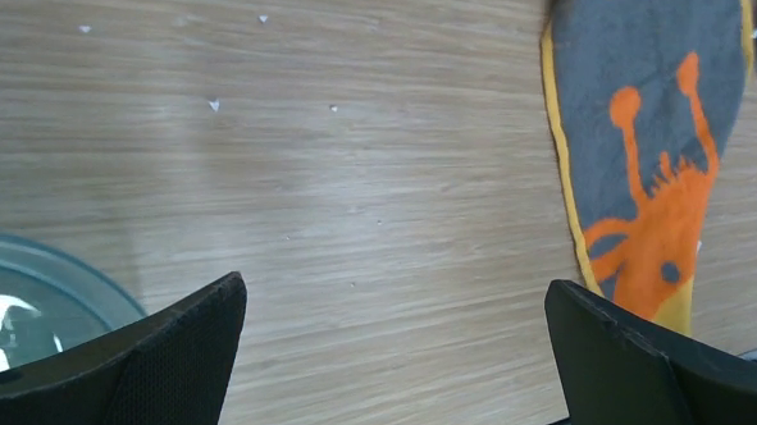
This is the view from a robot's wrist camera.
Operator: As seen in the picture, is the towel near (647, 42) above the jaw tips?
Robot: Yes.
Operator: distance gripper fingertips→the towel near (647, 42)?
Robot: Close to 36.0 cm.
